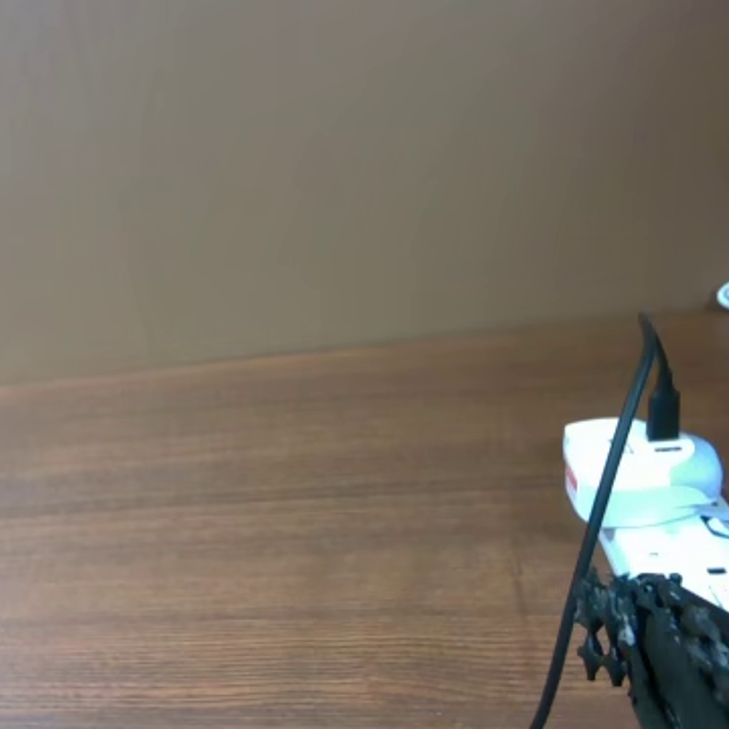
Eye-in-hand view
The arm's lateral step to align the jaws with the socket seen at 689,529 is 0.18 m right.
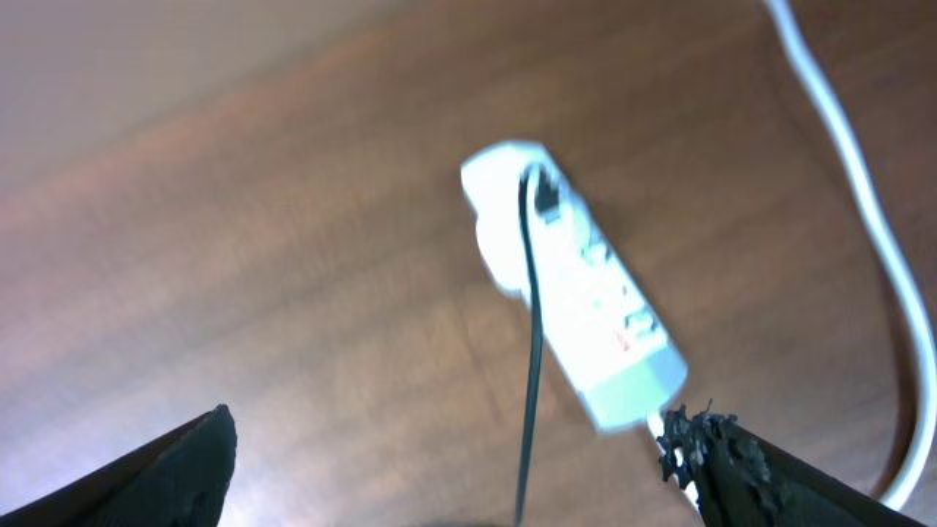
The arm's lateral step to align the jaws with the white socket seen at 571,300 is 0.07 m right.
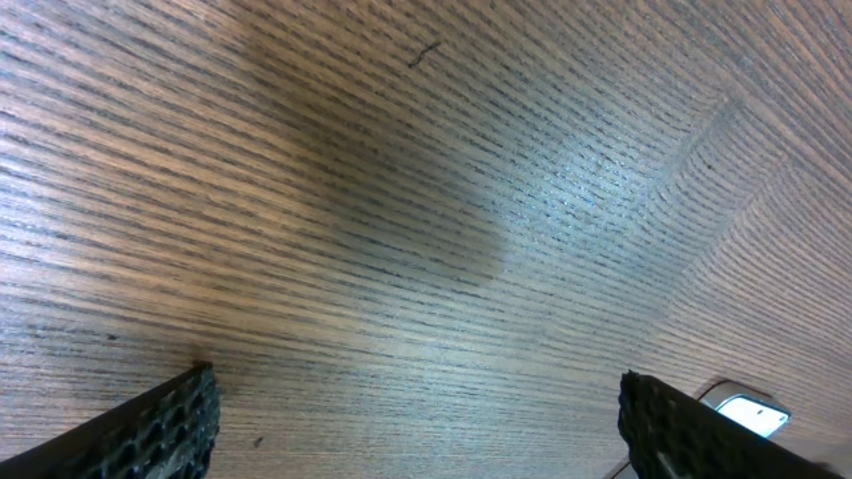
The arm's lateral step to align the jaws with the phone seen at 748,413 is 0.15 m right.
